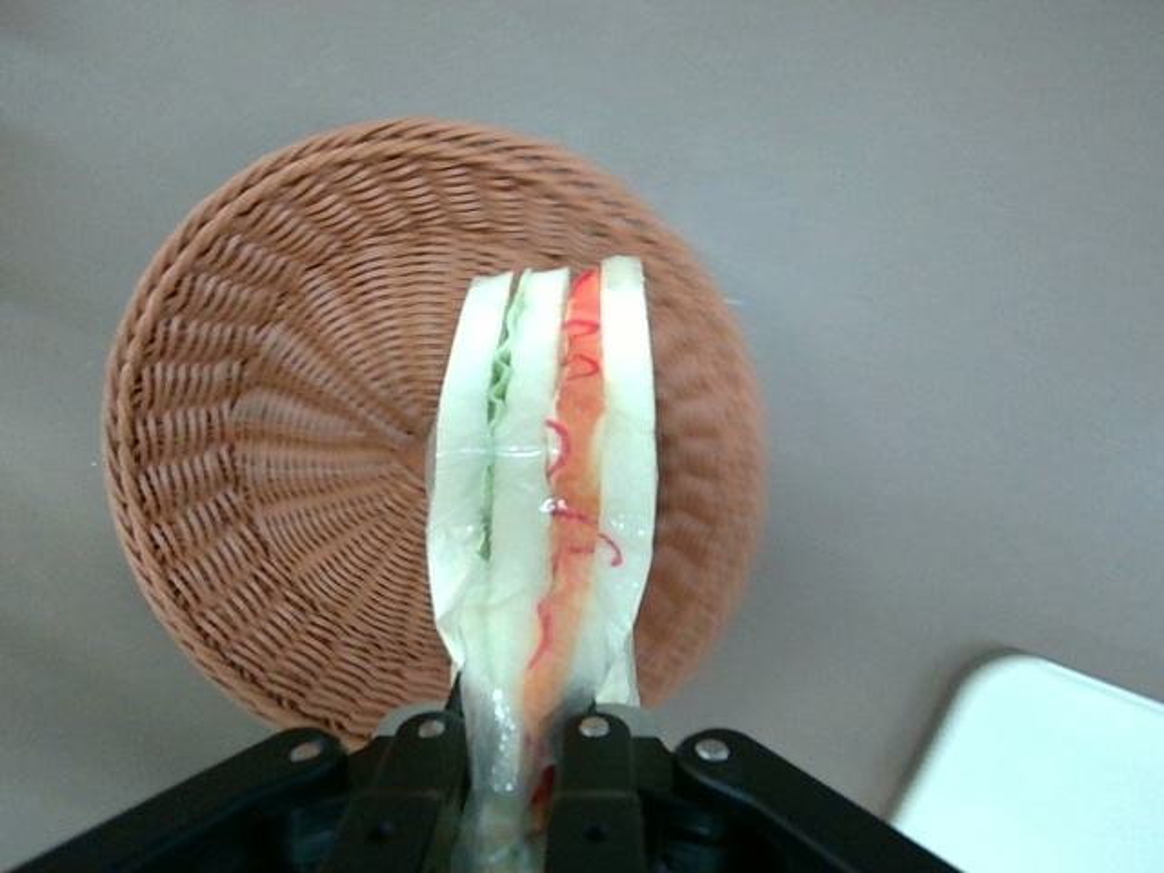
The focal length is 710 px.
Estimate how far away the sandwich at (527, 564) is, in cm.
14.4
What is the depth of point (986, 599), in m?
0.363
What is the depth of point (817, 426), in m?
0.352
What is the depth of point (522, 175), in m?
0.282
